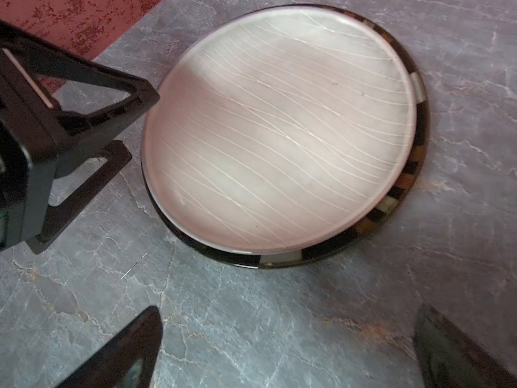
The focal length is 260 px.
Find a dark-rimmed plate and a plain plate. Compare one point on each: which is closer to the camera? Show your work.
Dark-rimmed plate: at (420, 139), depth ≈ 17.3 cm
Plain plate: at (279, 131), depth ≈ 20.7 cm
Depths: 17.3 < 20.7
Closer to the camera: dark-rimmed plate
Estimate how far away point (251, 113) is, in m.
0.219
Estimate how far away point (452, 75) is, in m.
0.218
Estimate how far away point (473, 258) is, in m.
0.165
